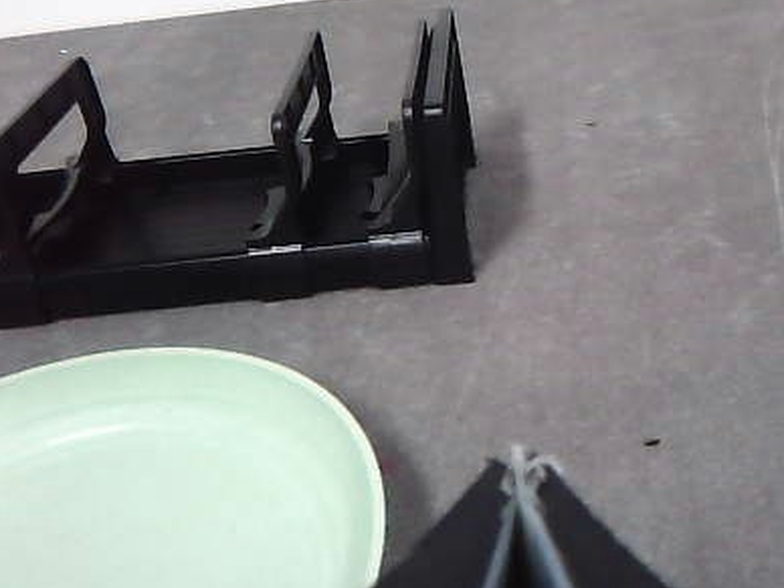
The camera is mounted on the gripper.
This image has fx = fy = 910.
How distant is the green plate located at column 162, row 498 from the gripper fingertips? Answer in inches. Number only. 8.0
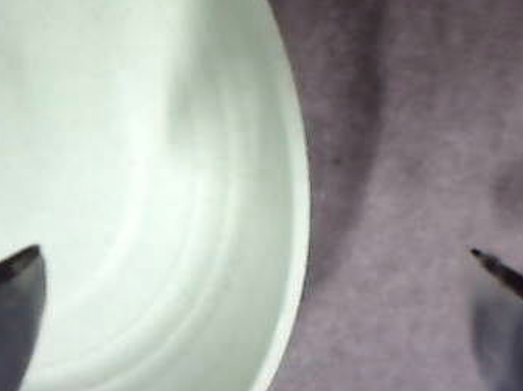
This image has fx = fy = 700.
How distant is the plate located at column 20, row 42 from the gripper fingertips? Answer in inches. Number only. 3.2
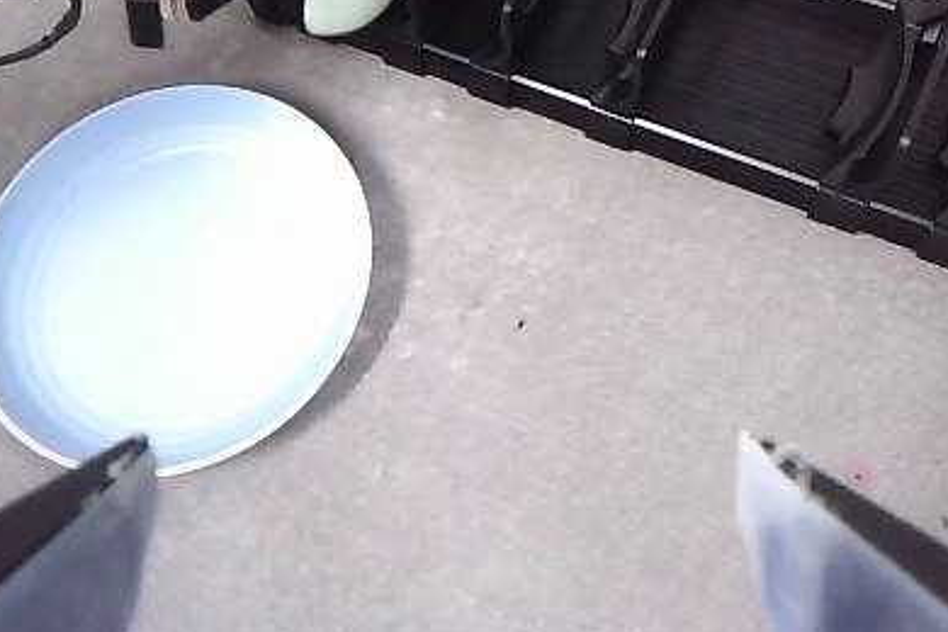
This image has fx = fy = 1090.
How distant is the plate located at column 166, row 283 from the gripper fingertips? Answer in inches. Number only. 17.1
